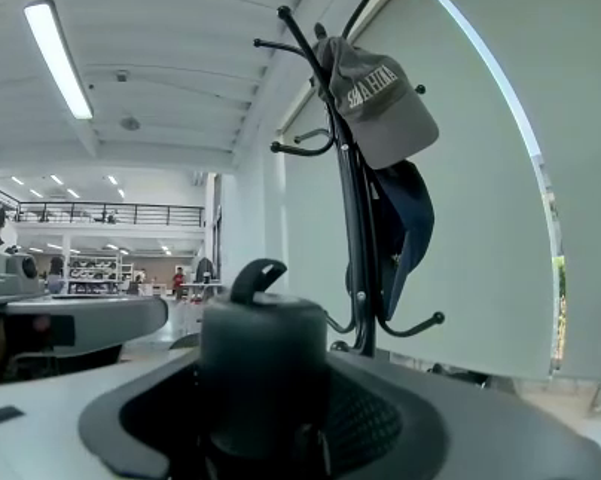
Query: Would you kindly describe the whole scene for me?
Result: A black stand with curved hooks holds a grey cap with white lettering and a dark blue cap, in front of pale green blinds. Dark gripper parts fill the bottom of the view. On the left, a large white room stretches back to a railed upper level, with shelves and people in the distance.
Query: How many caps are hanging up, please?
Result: Two caps
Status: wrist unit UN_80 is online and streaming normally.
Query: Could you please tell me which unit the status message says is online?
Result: UN_80
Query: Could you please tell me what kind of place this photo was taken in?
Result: It was taken indoors, in a large, bright space with a white ceiling and an upper level behind a railing.
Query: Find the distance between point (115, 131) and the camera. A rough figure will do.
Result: Approximately 2.0 m.
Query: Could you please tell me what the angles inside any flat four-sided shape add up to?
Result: They add up to 360 degrees.
